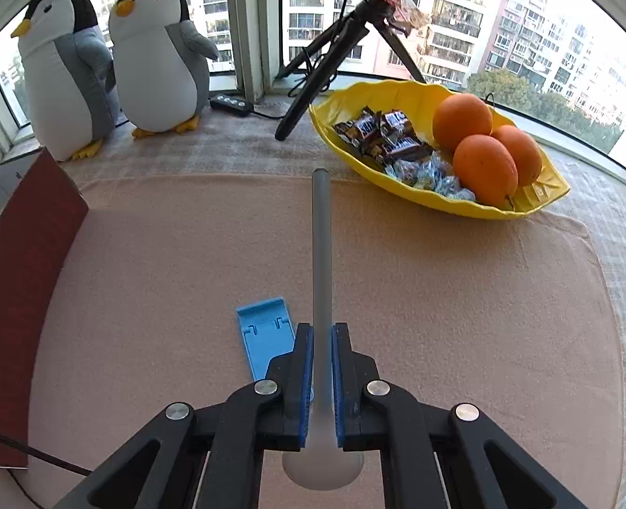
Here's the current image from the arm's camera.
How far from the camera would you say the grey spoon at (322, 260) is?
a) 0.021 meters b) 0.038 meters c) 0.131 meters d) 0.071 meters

c)

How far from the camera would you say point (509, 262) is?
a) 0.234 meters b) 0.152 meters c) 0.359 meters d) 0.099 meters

a)

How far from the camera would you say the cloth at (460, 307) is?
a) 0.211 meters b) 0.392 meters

a)

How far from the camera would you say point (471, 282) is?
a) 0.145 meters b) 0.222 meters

b)

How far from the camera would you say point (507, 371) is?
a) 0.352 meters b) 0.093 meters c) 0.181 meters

c)

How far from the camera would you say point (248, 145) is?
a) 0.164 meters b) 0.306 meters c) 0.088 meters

b)

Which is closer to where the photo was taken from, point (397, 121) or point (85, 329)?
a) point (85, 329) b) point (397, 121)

a)

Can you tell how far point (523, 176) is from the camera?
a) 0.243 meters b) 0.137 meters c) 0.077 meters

a)

